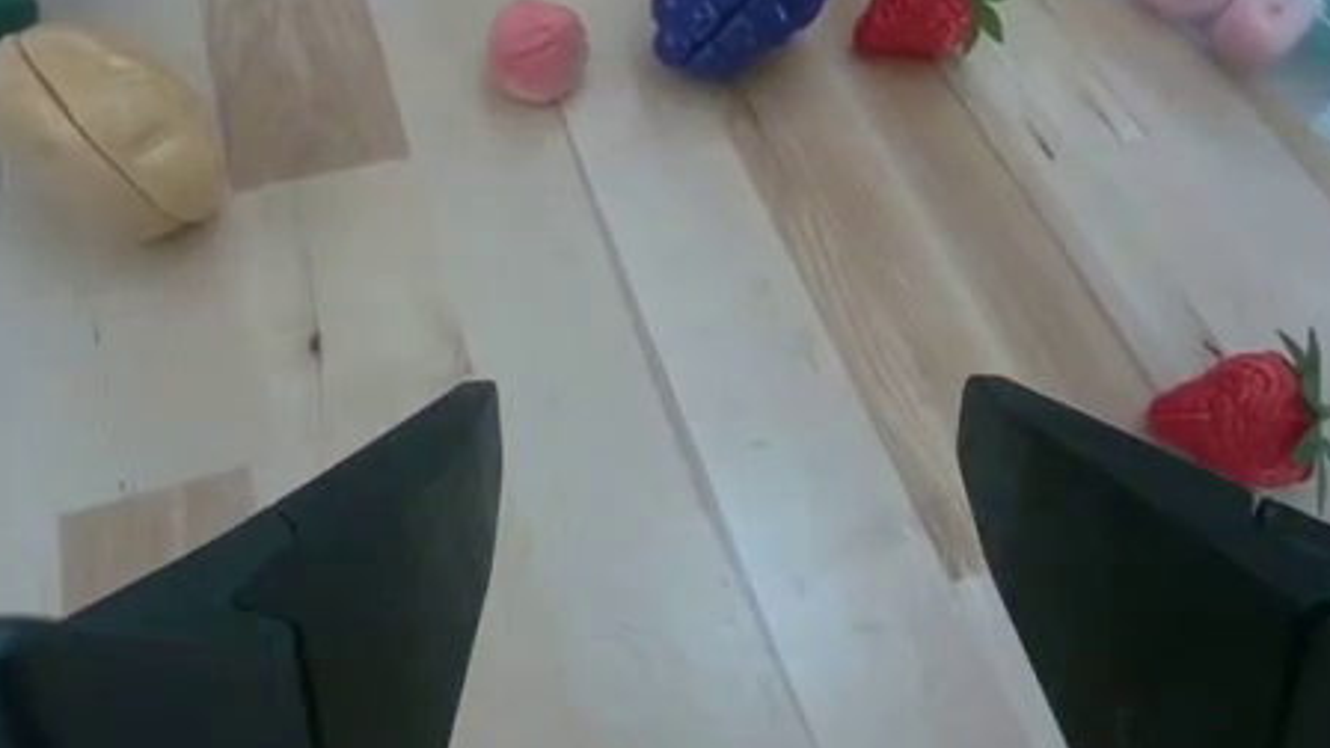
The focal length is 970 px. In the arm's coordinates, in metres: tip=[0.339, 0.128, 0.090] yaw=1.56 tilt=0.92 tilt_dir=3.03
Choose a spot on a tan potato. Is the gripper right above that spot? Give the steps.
Tan potato: at (99, 120)
Going straight down, the gripper lands at: (619, 614)
Offset right in the image ≈ -0.119 m
Offset up in the image ≈ 0.091 m
Image right, in the arm's axes = (cos(yaw), sin(yaw)) = (cos(1.56), sin(1.56)) = (0.011, 1.000)
Image up, in the arm's axes = (-sin(yaw), cos(yaw)) = (-1.000, 0.011)
Move = offset right · image right + offset up · image up = -0.119 · (0.011, 1.000) + 0.091 · (-1.000, 0.011) = (-0.092, -0.118) m
New position = tip + move = (0.339, 0.128) + (-0.092, -0.118) = (0.247, 0.010) m
Length of the move = √((-0.092)² + (-0.118)²) = 0.150 m
Lined up (within 0.02 m)? 0.150 ≥ 0.02, so no
